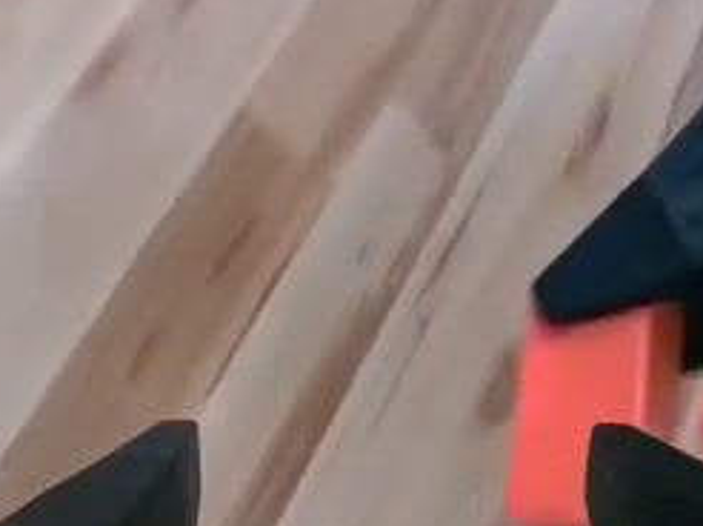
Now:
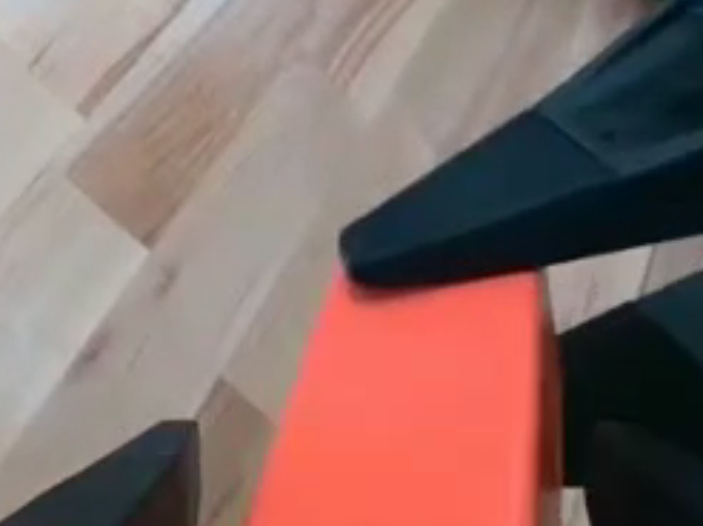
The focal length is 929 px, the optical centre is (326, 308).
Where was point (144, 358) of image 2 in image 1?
[160, 78]
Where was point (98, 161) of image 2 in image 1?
out of view
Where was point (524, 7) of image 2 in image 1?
out of view
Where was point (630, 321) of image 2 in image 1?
moved
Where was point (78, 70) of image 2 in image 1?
out of view
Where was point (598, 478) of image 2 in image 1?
on the gripper
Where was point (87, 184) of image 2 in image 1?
out of view
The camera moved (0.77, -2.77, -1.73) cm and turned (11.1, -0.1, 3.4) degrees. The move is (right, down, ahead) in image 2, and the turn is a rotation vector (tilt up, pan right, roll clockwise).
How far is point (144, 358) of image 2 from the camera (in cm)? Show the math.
Same point in image 1: (160, 78)
Lens distortion: small
With the camera's turn undone = (160, 78) rotated by (-11.1, 0.1, -3.4) degrees = (158, 272)
Shift in y = 272 - 358 = -86 px
Pixels from centre = 272 - 308 = -36 px
Depth = (focal length · move down - pixels from centre · move ahead) / shift = (929 · (-2.77) - (-36) · (-1.73)) / (-86) = (-2573.33 - 62.28) / (-86) = -2635.61 / (-86) = 30.6 cm
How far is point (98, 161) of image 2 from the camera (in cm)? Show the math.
Same point in image 1: out of view, so can't triangulate
Depth ≈ 31.1 cm
